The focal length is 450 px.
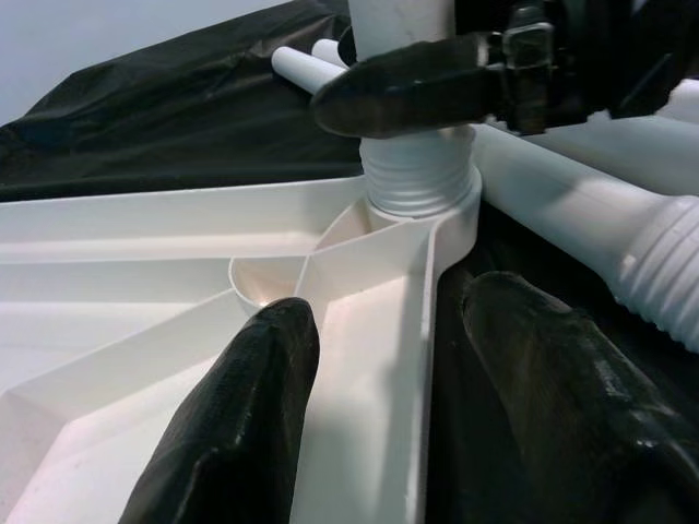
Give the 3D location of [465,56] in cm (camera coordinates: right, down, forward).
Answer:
(3.2, -6.0, 12.7)

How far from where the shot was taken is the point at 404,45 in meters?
0.147

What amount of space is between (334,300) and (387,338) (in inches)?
1.23

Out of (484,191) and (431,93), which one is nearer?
(431,93)

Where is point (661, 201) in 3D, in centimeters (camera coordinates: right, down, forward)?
(10.6, -2.1, 15.1)

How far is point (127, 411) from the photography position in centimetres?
18.1

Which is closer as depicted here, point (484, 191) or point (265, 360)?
point (265, 360)

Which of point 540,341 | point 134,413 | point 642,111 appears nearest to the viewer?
point 540,341

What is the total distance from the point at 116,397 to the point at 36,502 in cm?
4.3

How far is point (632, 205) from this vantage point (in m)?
0.152

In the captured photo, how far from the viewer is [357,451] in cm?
13.7

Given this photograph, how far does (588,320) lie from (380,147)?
0.124 metres

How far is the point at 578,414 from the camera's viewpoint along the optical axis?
0.060 metres

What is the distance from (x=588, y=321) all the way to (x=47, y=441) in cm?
20.3

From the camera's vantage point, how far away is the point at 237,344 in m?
0.075

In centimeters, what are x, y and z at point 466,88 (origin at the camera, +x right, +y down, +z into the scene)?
(3.3, -5.1, 12.9)

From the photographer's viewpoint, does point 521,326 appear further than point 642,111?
No

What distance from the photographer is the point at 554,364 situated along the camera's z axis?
2.64 inches

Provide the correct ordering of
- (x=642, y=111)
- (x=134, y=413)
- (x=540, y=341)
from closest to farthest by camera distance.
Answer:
(x=540, y=341) → (x=642, y=111) → (x=134, y=413)

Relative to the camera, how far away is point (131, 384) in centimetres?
18.3

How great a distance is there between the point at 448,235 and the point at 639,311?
0.075 metres

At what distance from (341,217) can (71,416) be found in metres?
0.143

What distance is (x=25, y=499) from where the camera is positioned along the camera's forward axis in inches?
6.37
